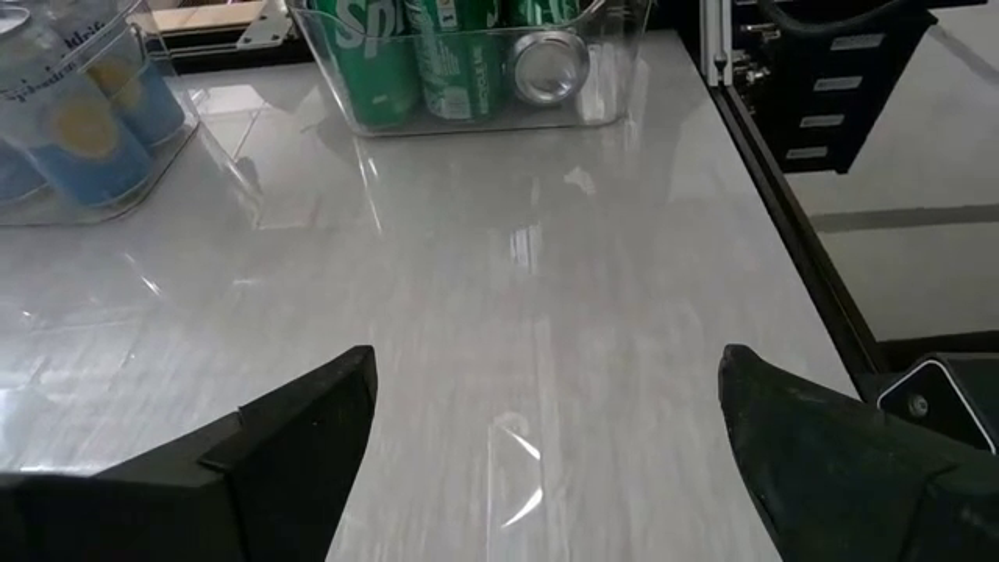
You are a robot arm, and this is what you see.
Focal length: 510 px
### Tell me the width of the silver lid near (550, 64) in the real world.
53mm, roughly.

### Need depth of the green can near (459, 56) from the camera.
Roughly 350mm from the viewpoint.

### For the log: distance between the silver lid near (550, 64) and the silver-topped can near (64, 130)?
They're about 334mm apart.

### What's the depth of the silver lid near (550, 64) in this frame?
Approximately 361mm.

